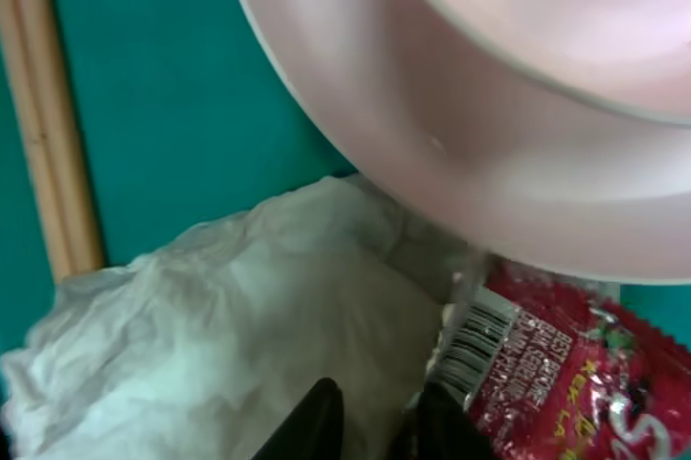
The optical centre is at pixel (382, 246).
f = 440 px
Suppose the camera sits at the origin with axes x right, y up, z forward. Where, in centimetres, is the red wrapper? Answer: (3.8, -2.8, 8.1)
